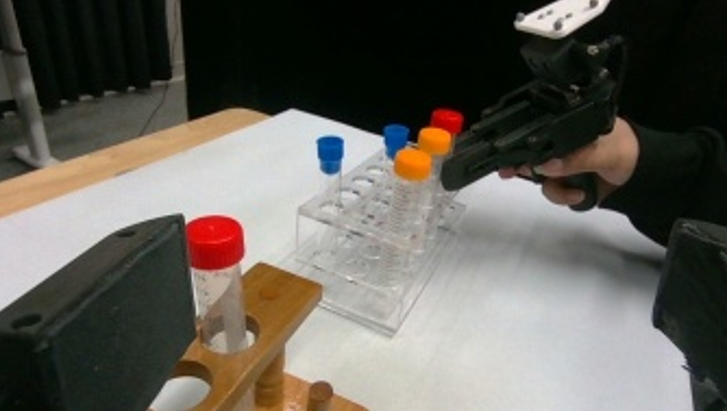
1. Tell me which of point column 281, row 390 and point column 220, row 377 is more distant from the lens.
Point column 281, row 390.
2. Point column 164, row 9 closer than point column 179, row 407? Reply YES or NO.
NO.
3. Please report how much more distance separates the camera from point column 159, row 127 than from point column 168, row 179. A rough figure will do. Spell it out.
Sixty-five inches.
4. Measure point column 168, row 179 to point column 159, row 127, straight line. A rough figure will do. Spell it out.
Seventy-one inches.
